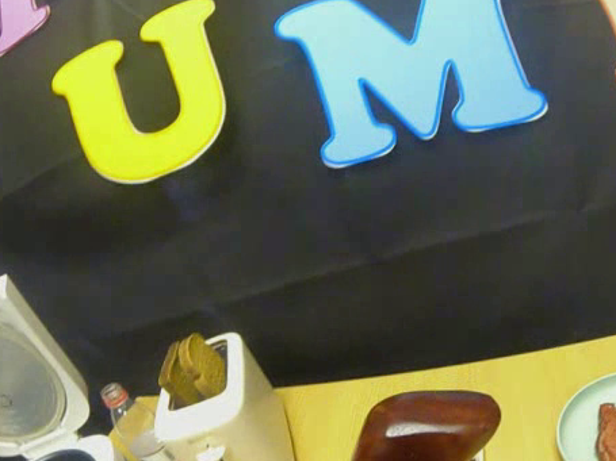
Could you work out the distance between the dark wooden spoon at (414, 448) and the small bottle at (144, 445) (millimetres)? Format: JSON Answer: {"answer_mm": 492}
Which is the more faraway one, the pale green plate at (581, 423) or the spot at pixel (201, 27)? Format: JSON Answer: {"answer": "spot at pixel (201, 27)"}
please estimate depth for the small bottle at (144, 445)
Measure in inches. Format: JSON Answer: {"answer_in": 17.3}
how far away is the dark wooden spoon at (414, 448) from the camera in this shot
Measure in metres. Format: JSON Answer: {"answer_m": 0.071}
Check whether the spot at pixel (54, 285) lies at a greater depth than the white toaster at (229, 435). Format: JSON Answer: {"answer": true}
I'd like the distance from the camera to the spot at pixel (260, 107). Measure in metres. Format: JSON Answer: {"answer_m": 0.628}
